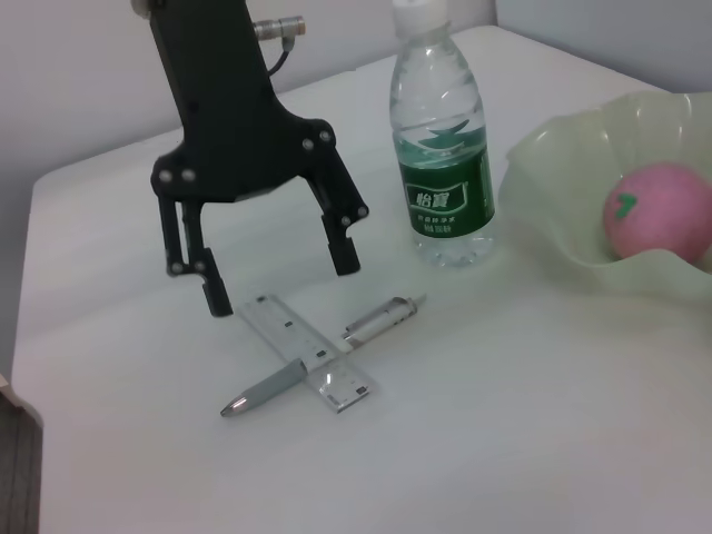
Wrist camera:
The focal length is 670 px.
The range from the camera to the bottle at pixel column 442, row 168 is 42.1 cm.
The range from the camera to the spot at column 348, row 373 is 40.6 cm.
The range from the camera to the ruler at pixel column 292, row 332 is 44.8 cm.
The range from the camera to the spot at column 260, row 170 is 32.9 cm.
